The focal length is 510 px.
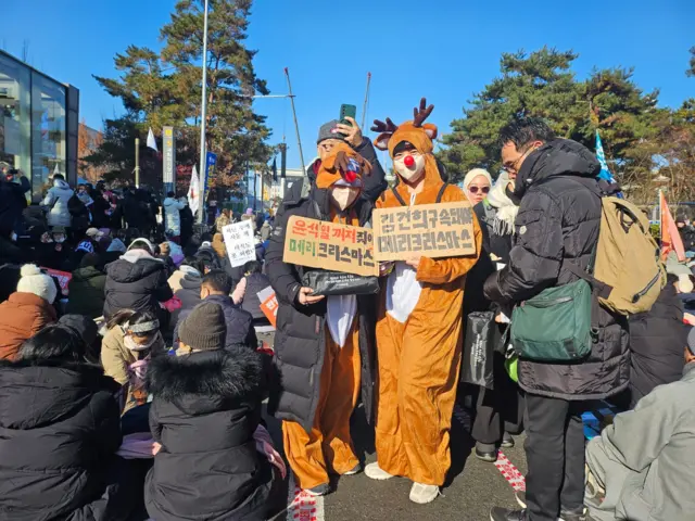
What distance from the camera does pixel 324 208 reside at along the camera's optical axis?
2939 millimetres

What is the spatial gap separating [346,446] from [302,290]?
1.11 m

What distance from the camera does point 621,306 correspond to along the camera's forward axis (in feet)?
7.63

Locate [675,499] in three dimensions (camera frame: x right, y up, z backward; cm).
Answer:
(127, -92, -198)

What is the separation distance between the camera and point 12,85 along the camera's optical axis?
12047 mm

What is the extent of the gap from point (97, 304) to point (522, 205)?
570cm

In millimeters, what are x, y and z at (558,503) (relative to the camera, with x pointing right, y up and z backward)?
(1040, -1195, -2525)

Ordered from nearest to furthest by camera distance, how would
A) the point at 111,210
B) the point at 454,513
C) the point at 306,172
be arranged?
the point at 454,513 → the point at 306,172 → the point at 111,210

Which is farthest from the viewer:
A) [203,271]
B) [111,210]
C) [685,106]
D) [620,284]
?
[685,106]

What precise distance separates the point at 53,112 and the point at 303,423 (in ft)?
49.6

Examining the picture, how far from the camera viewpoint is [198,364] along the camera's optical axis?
2.53m

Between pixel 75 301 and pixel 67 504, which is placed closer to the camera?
pixel 67 504

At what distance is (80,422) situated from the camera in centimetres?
249

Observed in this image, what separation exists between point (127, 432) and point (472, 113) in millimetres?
33505

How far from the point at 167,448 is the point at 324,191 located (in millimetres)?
1580

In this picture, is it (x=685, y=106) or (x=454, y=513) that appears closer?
(x=454, y=513)

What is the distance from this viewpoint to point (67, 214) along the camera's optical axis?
397 inches

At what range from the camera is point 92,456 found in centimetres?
257

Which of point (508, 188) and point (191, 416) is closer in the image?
point (191, 416)

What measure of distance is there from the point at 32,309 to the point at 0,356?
382 millimetres

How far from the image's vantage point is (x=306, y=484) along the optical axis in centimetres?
296

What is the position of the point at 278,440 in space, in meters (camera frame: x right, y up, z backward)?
(-0.50, -1.31, -3.75)

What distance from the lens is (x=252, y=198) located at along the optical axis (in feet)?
152
